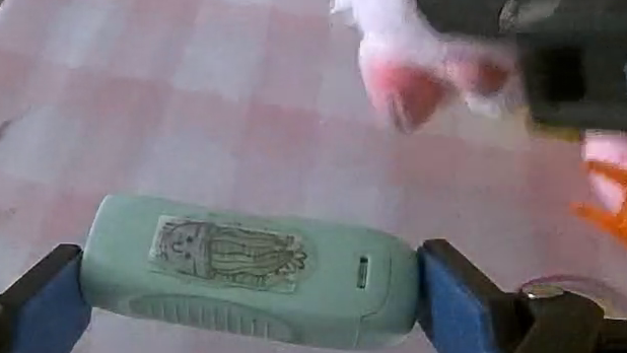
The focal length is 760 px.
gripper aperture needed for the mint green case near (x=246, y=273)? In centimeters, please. Approximately 2 centimeters.
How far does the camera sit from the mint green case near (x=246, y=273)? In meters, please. Approximately 0.13 meters.
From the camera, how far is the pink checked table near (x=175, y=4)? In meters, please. Approximately 0.30 meters.
